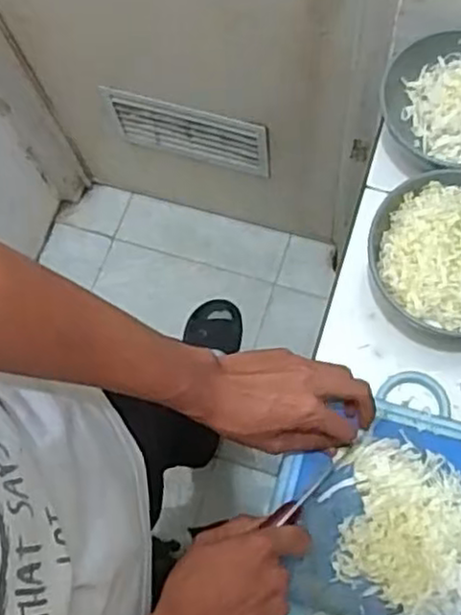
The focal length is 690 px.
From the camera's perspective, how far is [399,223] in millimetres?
640

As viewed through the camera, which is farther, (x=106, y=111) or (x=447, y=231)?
(x=106, y=111)

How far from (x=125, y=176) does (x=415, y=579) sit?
47.96 inches

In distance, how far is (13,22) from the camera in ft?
3.742

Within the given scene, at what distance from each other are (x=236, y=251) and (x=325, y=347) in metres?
0.920

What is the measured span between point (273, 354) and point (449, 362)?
0.190 metres

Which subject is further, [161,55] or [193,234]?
[193,234]

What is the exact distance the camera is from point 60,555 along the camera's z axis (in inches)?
16.71

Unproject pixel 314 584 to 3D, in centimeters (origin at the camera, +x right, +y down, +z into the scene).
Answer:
(7.1, 22.8, 58.3)

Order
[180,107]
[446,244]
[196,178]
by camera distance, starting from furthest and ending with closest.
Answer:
[196,178] > [180,107] > [446,244]

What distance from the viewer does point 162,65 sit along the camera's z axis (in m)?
1.167

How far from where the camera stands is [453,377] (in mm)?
649

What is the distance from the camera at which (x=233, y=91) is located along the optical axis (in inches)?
45.13

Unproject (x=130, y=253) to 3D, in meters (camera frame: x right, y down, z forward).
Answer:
(-0.228, -0.126, 1.609)

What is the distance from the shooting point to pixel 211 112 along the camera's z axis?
3.957 feet

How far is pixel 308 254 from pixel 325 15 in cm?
70.2

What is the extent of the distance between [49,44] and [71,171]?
442 mm

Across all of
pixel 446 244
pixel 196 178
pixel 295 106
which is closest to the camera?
pixel 446 244

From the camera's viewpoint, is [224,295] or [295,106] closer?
[295,106]

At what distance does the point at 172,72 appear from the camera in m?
1.173

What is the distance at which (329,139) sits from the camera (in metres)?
1.095

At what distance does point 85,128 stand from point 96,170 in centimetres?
18.7

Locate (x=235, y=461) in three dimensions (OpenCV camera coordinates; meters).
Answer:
(0.012, 0.316, 1.460)
